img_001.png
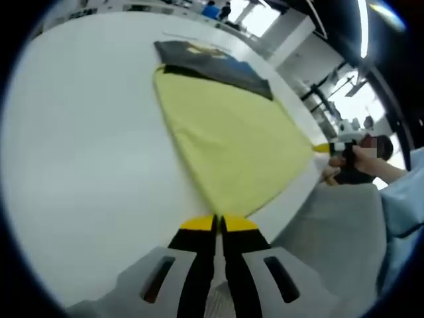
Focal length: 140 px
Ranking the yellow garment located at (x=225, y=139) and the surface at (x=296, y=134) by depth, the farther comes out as the surface at (x=296, y=134).
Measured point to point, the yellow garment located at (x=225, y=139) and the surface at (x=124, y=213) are 14.4 cm apart.
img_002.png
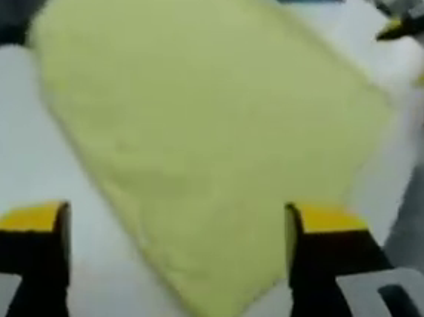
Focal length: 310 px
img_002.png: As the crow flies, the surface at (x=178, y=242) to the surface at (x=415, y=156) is 31.3 cm.
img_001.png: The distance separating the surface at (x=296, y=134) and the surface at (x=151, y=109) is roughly 35.0 cm.
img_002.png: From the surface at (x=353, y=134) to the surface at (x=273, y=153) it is 11.7 cm.
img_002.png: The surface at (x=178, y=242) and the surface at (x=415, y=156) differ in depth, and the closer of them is the surface at (x=178, y=242).
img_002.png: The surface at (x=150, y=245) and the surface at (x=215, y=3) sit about 29.7 cm from each other.
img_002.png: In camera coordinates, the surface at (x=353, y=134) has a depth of 31.1 cm.
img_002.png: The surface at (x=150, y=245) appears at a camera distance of 17.7 cm.
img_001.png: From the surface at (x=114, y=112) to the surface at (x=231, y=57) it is 43.0 cm.
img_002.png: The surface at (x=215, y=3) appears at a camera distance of 35.0 cm.
